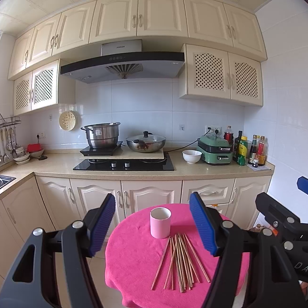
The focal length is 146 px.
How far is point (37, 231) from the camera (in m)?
0.062
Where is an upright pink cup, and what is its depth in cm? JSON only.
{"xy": [160, 222], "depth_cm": 48.7}
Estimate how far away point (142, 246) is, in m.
0.475
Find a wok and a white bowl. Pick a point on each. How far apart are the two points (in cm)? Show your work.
Wok: at (146, 142), depth ≈ 100.4 cm
White bowl: at (192, 156), depth ≈ 104.0 cm
Difference across the image ≈ 34.6 cm
Depth difference = 104.0 - 100.4 = 3.6 cm
Straight-line distance = √(difference across the image² + depth difference²) = √(34.6² + 3.6²) = 34.8 cm
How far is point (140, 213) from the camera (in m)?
0.675
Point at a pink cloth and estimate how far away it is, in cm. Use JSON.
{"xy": [136, 255], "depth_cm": 43.2}
